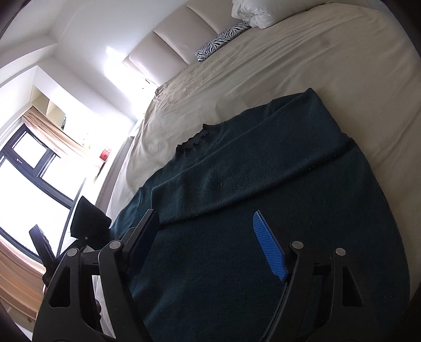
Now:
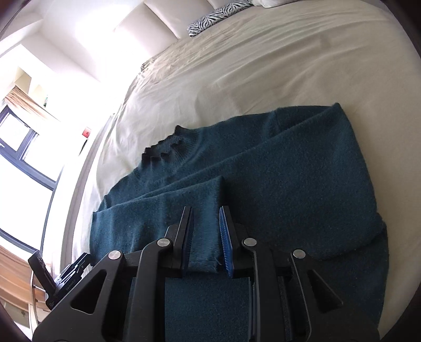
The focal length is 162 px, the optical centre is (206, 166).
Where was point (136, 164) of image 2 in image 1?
[169, 159]
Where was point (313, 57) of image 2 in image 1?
[296, 64]
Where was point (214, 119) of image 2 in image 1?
[231, 115]
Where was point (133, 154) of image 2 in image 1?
[164, 154]
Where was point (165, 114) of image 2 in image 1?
[190, 121]
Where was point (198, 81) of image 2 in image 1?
[214, 95]
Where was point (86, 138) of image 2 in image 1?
[104, 160]
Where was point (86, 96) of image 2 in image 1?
[104, 120]
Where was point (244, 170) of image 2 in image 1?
[255, 136]
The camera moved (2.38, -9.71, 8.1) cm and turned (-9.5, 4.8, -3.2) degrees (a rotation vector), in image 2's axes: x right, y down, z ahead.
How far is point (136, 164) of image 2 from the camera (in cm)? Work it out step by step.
Same point in image 1: (169, 159)
Lens distortion: too large to triangulate
Estimated depth ≈ 34.8 cm
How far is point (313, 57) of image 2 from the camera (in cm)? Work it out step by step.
Same point in image 1: (296, 64)
Lens distortion: too large to triangulate
Estimated depth ≈ 19.9 cm
